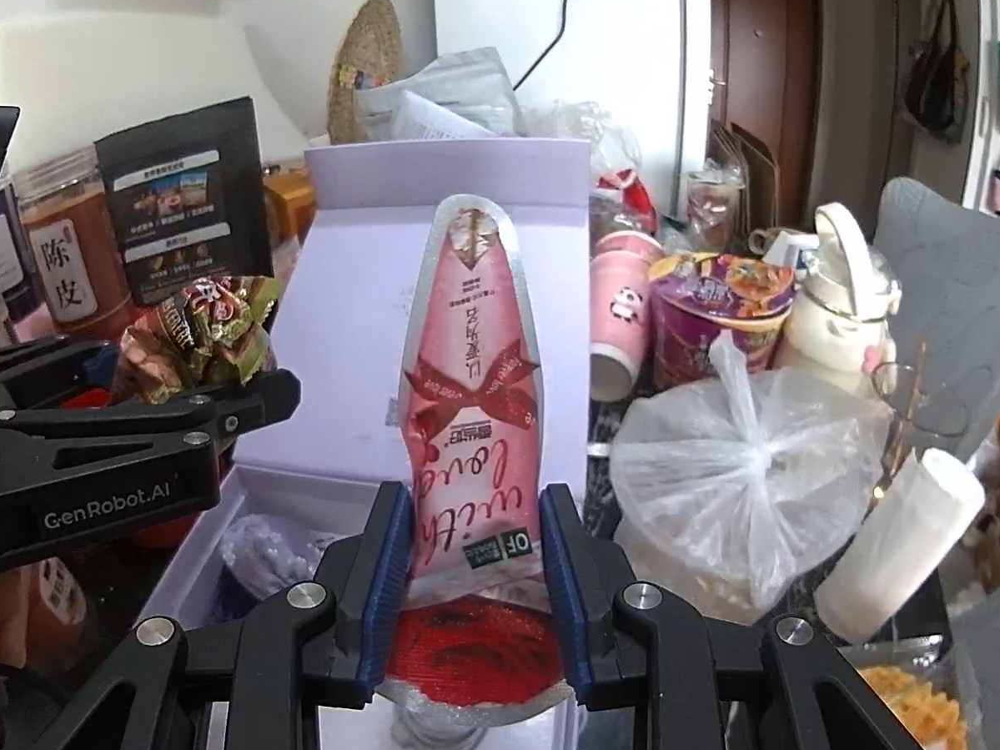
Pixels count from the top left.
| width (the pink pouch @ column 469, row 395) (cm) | 4 |
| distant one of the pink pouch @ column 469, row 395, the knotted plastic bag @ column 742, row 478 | knotted plastic bag |
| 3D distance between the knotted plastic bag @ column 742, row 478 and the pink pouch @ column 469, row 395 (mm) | 169 |
